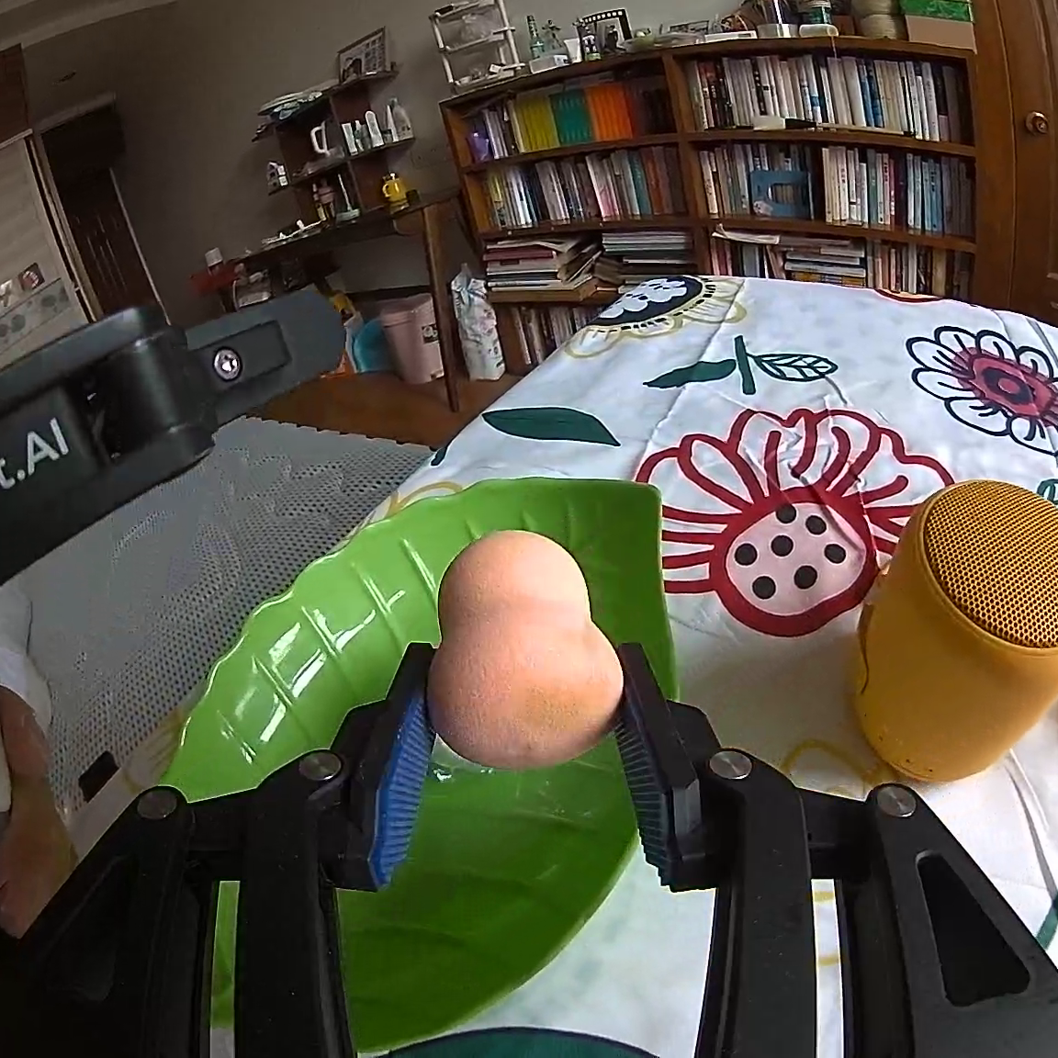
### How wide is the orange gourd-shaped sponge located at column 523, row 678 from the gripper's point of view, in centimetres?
3.4 centimetres.

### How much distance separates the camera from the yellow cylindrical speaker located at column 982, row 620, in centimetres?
10.1 centimetres.

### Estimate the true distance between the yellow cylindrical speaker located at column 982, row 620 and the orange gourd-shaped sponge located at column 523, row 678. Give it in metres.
0.108 metres.

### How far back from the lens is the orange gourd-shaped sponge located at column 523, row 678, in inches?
3.8 inches.

